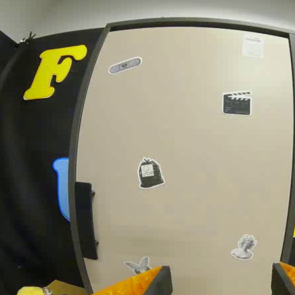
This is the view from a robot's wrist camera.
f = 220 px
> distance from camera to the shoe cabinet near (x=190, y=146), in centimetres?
34.0 centimetres
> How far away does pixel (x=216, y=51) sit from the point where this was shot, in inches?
13.8 inches
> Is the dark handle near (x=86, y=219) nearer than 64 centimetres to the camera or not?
Yes
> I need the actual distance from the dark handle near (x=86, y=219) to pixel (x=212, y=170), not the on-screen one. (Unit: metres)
0.243 metres
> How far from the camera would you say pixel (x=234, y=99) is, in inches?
13.1 inches
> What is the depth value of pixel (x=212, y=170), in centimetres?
32.8 centimetres
